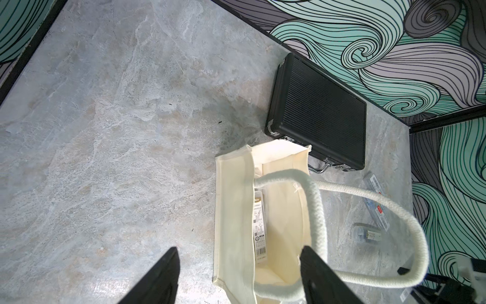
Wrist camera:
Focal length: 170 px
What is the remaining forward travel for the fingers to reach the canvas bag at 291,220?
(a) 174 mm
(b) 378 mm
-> (a)
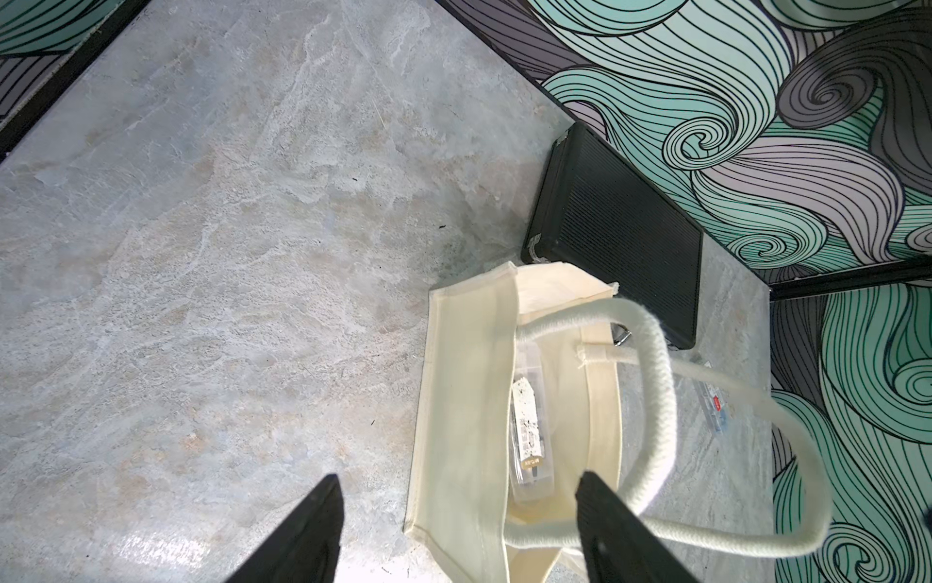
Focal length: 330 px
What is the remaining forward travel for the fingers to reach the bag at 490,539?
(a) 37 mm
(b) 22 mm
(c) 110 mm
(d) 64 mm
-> (d)
